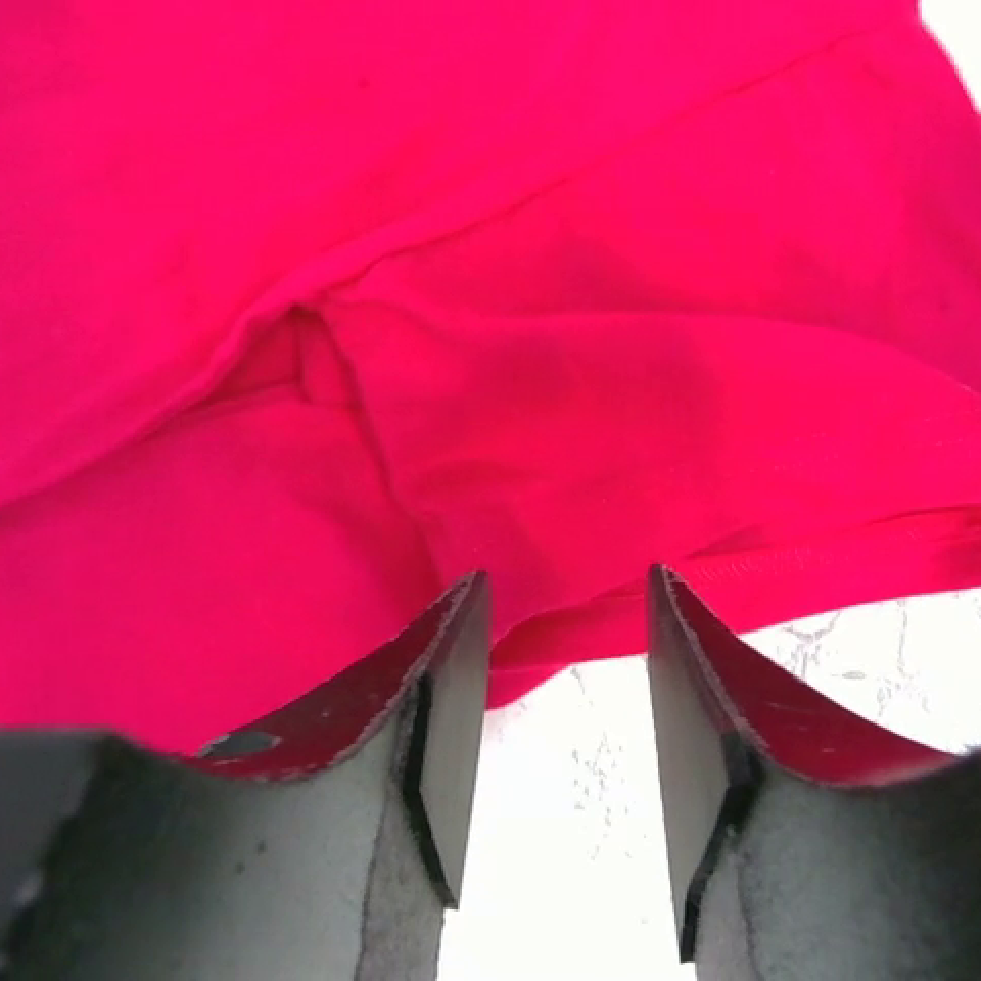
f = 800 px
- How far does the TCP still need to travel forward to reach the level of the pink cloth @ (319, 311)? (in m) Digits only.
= 0.079
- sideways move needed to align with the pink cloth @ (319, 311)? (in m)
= 0.061 to the left
